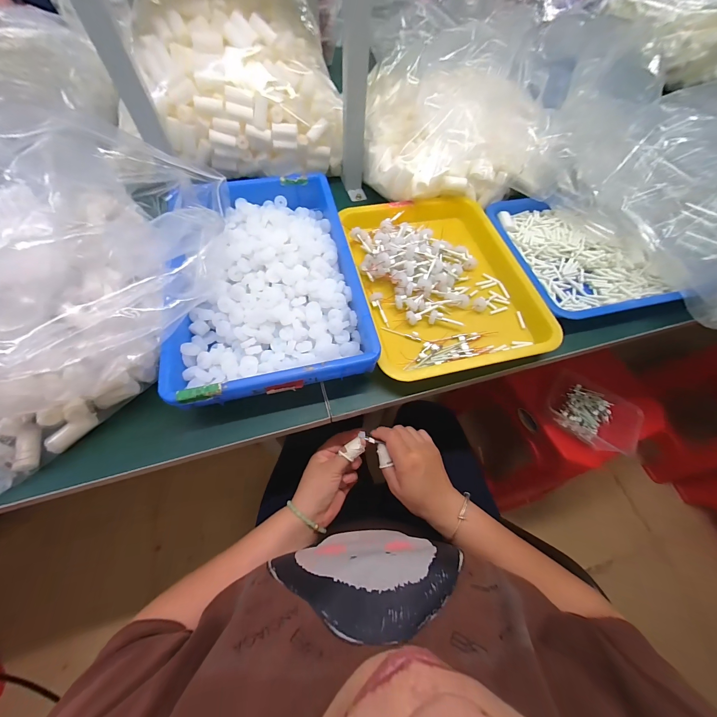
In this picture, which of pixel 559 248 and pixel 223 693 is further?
pixel 559 248

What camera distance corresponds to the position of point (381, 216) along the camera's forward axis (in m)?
0.54

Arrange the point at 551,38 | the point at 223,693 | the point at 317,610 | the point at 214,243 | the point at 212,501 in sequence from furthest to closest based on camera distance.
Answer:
the point at 212,501 > the point at 551,38 > the point at 214,243 > the point at 317,610 > the point at 223,693

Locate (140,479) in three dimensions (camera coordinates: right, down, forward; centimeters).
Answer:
(-67.6, 37.3, 95.8)

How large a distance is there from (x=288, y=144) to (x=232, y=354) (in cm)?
38.6

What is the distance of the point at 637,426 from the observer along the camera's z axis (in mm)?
589

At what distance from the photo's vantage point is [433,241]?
1.595 ft

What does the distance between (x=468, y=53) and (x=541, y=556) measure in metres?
0.71

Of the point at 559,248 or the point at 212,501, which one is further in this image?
the point at 212,501

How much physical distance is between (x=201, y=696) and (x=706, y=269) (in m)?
0.72

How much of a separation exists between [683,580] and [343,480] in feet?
4.03

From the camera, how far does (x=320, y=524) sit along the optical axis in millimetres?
394

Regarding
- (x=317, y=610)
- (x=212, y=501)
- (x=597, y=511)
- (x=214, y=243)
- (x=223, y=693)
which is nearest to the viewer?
(x=223, y=693)

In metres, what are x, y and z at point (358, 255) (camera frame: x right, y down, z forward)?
(0.000, -0.168, 0.506)

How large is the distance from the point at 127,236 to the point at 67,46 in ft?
1.34

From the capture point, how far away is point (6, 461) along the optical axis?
32.3 cm

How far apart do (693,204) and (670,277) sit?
0.10 m

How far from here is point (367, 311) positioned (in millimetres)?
392

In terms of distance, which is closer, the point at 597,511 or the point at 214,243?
the point at 214,243

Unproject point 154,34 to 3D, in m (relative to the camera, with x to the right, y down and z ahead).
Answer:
(-0.295, -0.470, 0.448)

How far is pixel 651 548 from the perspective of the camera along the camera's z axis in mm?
987

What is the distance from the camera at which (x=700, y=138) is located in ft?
1.52

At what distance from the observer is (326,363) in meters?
0.35
